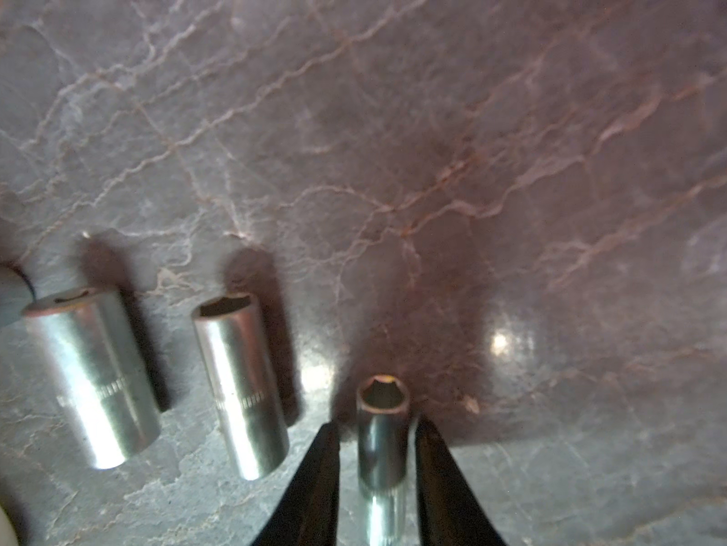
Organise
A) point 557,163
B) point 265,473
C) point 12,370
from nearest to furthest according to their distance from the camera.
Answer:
point 557,163, point 265,473, point 12,370

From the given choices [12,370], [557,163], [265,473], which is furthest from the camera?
[12,370]

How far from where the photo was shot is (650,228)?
0.234 ft

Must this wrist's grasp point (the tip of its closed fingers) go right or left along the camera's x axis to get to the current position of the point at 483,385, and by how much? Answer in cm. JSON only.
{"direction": "right", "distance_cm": 3.2}

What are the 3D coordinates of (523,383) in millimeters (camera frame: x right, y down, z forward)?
(46, 30, 87)

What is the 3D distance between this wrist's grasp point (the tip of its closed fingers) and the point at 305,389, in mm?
27

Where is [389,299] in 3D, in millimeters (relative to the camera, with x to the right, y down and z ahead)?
(7, 7, 85)

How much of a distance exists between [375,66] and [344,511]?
0.130 metres

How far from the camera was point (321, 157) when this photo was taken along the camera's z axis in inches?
3.00

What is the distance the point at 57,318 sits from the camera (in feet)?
0.254

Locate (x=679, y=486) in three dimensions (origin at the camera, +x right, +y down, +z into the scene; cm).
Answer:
(9.7, 6.1, 9.1)

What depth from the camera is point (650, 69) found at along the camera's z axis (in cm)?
6.2

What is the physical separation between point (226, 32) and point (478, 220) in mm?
72

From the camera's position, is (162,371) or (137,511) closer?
(162,371)

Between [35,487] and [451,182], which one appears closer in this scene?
[451,182]

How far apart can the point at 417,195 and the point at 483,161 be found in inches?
0.67

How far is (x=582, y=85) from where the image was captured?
0.065m

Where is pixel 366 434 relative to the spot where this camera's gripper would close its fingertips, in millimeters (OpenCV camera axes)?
(-3, -9, -13)

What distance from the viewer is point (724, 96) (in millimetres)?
62

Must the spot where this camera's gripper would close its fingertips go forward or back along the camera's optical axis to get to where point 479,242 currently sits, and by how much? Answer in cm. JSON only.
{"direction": "back", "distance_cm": 1.8}

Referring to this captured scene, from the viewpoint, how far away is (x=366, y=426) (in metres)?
0.082

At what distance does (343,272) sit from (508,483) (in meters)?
0.084

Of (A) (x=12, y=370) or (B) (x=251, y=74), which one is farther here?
(A) (x=12, y=370)

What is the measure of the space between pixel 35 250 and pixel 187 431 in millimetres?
70

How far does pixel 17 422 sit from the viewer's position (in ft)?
0.386

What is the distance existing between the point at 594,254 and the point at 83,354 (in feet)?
0.435

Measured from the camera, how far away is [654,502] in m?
0.094
